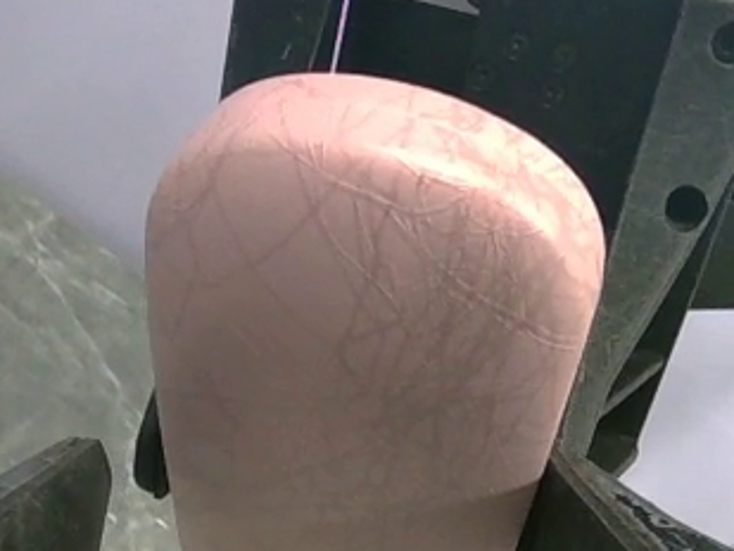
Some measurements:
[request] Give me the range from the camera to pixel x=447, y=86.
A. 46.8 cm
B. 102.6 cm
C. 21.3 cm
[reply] C
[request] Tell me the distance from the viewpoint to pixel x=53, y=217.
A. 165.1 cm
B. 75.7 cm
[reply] B
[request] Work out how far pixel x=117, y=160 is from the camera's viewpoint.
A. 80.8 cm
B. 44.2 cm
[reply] A
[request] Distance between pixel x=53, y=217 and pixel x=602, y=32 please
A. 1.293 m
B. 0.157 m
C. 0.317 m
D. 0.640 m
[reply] D
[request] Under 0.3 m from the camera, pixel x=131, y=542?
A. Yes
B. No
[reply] B
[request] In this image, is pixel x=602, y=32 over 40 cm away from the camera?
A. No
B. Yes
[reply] A
